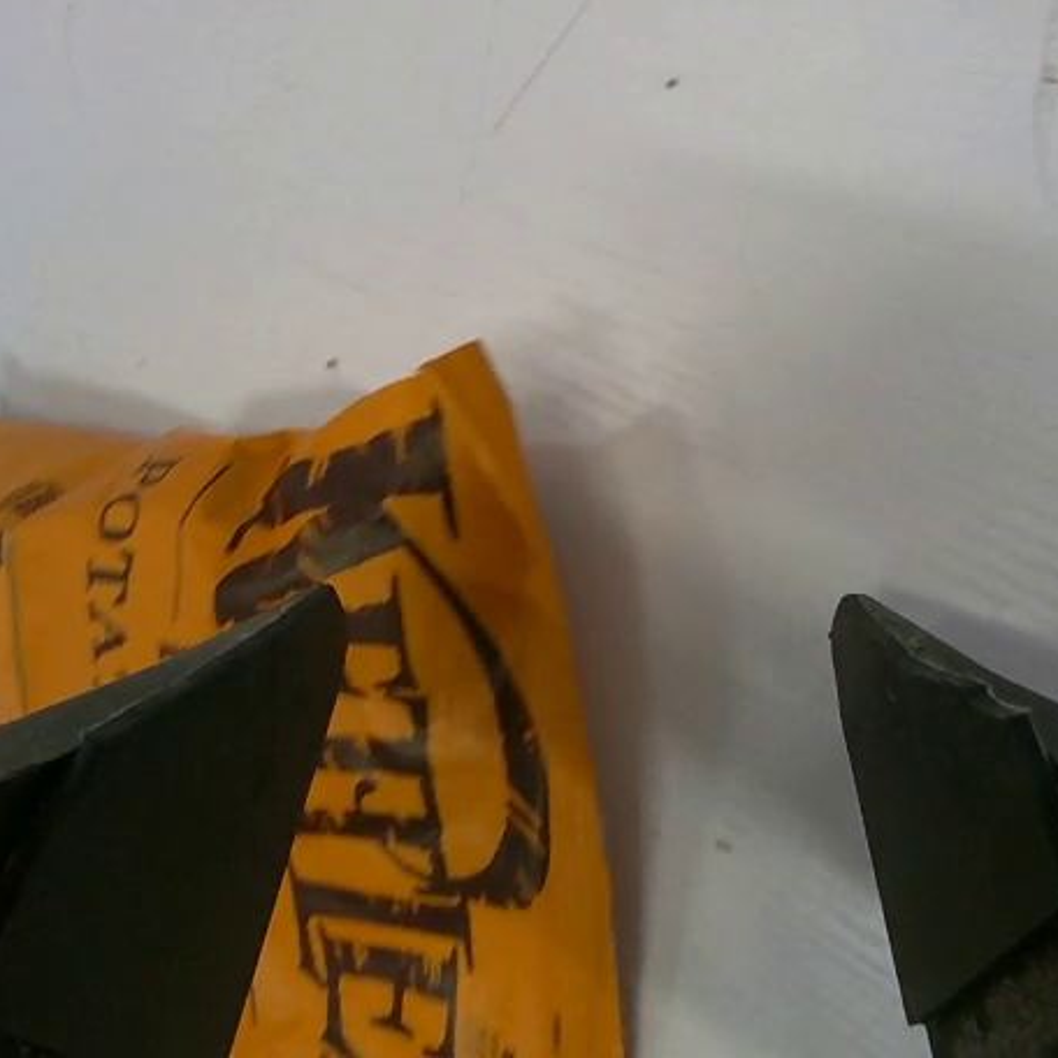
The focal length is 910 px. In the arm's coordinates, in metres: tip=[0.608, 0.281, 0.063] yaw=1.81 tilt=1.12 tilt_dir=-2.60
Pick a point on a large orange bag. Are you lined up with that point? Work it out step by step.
Large orange bag: at (54, 558)
Spot straight below the gripper: (678, 621)
Gap right in the picture ≈ -0.129 m
Gap up in the picture ≈ 0.013 m
Picture right, in the arm's axes = (cos(yaw), sin(yaw)) = (cos(1.81), sin(1.81)) = (-0.237, 0.972)
Picture up, in the arm's axes = (-sin(yaw), cos(yaw)) = (-0.972, -0.237)
Move = gap right × picture right + gap up × picture up = -0.129 × (-0.237, 0.972) + 0.013 × (-0.972, -0.237) = (0.018, -0.128) m
Target = tip + move = (0.608, 0.281) + (0.018, -0.128) = (0.626, 0.153) m
Distance to move = √(0.018² + (-0.128)²) = 0.129 m
Lined up (within 0.02 m)? 0.129 ≥ 0.02, so no
